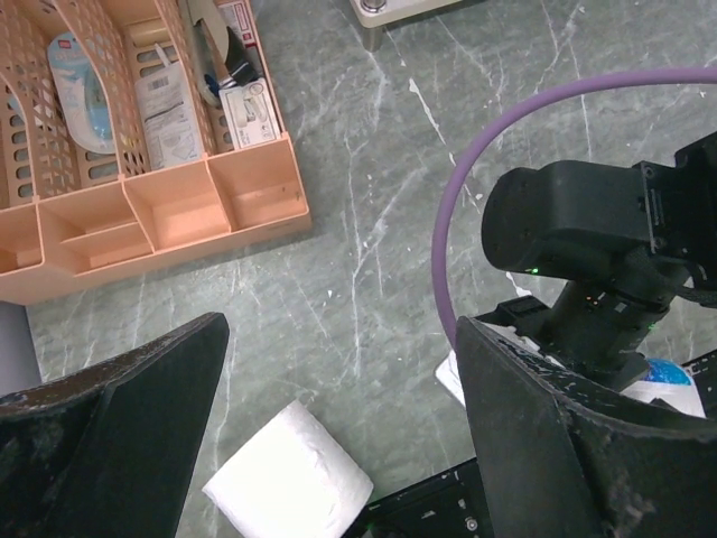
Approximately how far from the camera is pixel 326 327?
469 millimetres

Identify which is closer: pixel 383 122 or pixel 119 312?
pixel 119 312

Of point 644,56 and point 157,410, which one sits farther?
point 644,56

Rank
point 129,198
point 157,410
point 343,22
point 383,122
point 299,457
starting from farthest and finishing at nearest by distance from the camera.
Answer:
1. point 343,22
2. point 383,122
3. point 129,198
4. point 299,457
5. point 157,410

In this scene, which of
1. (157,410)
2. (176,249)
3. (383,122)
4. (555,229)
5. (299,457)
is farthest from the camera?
(383,122)

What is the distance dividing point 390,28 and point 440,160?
19.9 cm

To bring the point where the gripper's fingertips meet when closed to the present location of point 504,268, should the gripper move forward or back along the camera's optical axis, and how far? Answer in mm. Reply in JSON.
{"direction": "forward", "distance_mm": 92}

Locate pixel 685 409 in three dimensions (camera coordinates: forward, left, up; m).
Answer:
(0.344, -0.260, -0.109)

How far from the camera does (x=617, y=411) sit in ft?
0.231

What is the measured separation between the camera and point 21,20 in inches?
18.60

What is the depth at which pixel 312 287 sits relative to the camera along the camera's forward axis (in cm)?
48.0

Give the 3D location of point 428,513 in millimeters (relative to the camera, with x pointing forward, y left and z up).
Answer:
(418, -68, -232)

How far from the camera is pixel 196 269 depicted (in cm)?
48.2

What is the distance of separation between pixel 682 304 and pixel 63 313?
0.677 metres

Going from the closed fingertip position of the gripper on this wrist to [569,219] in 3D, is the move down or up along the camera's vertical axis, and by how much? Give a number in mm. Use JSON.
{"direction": "up", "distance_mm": 44}

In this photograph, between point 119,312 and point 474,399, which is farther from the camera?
point 119,312

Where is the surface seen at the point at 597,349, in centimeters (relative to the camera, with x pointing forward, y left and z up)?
(27.1, -15.0, -4.8)

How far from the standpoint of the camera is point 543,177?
8.57 inches

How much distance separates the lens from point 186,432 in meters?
0.117

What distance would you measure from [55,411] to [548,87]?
0.616 m

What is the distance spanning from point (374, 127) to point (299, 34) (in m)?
0.167

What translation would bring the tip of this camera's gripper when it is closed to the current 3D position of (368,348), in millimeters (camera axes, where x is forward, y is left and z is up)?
(315, -10, -61)

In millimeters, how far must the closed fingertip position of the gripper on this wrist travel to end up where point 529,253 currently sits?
118

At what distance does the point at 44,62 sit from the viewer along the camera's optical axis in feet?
1.627

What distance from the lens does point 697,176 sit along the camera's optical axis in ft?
0.726

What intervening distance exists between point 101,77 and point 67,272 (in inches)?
7.73

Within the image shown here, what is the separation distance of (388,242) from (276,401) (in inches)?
8.20
